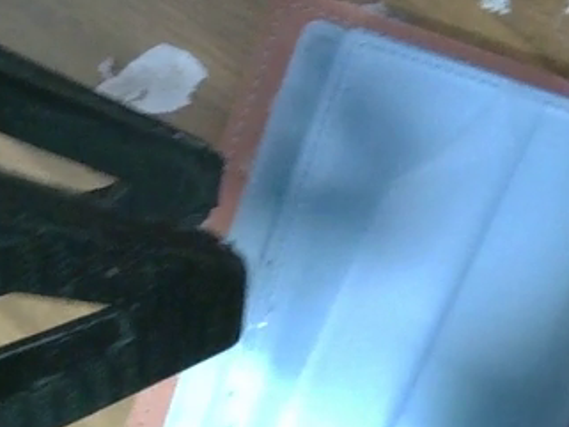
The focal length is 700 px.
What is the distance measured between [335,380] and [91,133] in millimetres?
60

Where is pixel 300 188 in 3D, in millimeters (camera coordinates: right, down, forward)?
(3, -4, 131)

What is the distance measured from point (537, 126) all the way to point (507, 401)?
1.81 inches

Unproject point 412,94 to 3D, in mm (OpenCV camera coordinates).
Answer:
(22, -20, 119)

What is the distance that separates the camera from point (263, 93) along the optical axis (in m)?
0.15

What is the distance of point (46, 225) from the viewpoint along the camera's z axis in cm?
7.4

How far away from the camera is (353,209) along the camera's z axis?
12.5cm

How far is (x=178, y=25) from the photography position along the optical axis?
6.34 inches

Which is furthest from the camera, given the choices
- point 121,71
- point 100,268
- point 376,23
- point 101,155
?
point 121,71

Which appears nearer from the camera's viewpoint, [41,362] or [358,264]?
[41,362]

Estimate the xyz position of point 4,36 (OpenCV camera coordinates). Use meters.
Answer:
(-0.072, -0.045, 0.190)

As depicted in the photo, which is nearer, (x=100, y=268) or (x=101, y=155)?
(x=100, y=268)

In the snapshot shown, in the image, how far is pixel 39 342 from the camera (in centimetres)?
8.9

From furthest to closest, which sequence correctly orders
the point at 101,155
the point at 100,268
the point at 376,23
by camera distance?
the point at 376,23, the point at 101,155, the point at 100,268

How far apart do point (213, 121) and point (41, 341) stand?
0.08 meters

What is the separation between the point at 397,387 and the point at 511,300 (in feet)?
0.08

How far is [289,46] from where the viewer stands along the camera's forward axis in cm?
14.6

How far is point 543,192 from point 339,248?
37mm

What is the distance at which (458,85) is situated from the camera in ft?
0.38

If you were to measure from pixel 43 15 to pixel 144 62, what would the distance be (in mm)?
36

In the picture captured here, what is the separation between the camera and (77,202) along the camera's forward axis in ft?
0.26

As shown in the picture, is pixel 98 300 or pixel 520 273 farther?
pixel 520 273

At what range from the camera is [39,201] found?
0.250 feet
